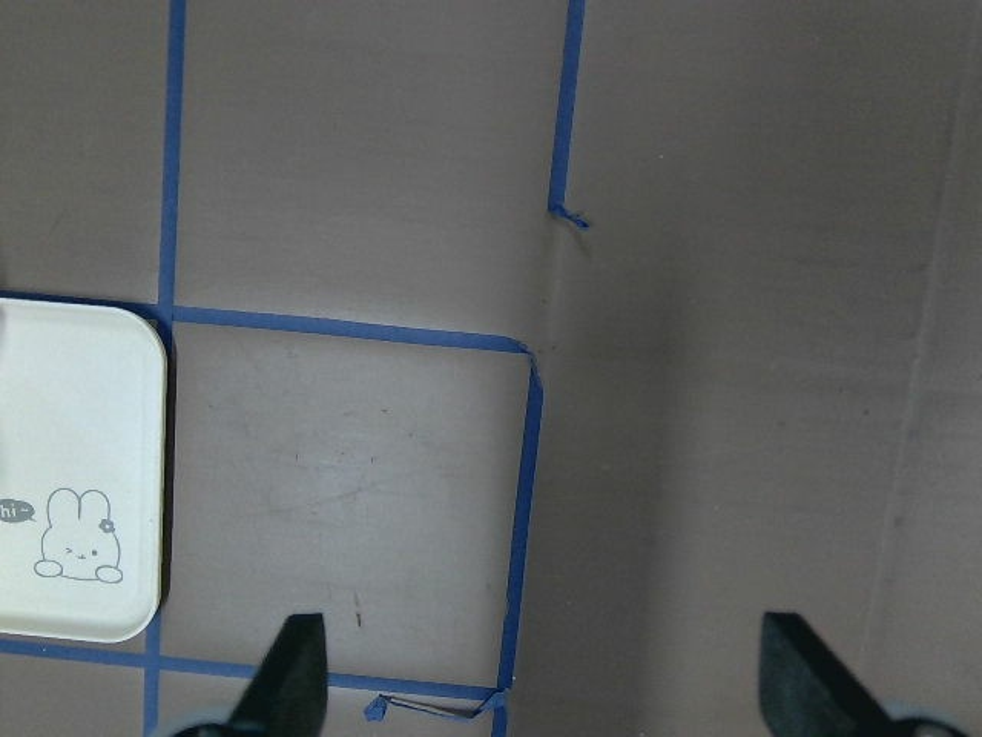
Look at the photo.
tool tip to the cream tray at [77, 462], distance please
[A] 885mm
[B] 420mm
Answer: [B] 420mm
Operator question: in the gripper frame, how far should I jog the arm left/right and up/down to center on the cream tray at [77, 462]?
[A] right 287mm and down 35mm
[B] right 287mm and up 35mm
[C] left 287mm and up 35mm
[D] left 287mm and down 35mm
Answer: [D] left 287mm and down 35mm
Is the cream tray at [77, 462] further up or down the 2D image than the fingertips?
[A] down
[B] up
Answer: [B] up
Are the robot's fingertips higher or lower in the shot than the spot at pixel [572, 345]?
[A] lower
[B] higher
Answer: [A] lower
